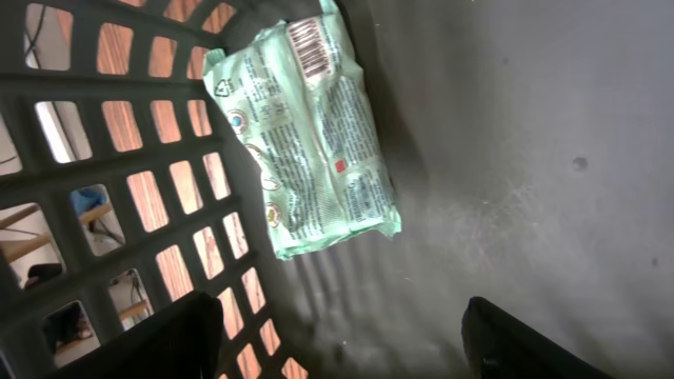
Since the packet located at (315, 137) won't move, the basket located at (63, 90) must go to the right in the image to meet it.
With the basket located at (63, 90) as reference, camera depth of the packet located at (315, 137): farther.
